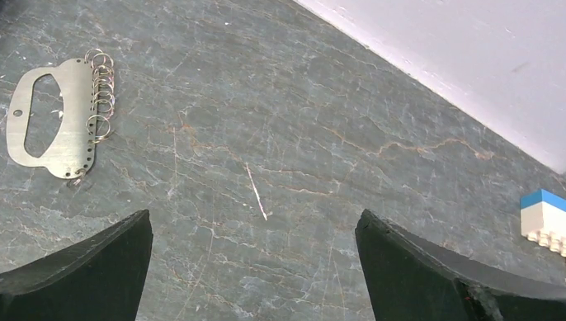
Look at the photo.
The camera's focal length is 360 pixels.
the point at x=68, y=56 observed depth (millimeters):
392
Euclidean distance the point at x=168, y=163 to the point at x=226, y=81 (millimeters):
137
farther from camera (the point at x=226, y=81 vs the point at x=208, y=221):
point at x=226, y=81
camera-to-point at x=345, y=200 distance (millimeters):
411
